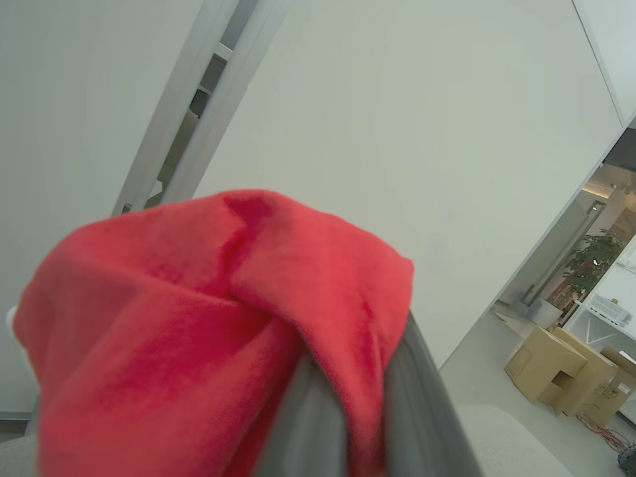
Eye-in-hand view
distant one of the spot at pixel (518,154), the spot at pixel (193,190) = spot at pixel (518,154)
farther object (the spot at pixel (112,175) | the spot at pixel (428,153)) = spot at pixel (428,153)
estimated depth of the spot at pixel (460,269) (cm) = 82.1
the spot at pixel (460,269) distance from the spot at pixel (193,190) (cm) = 66.0
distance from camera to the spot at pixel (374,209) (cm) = 65.1
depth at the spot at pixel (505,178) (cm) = 72.9
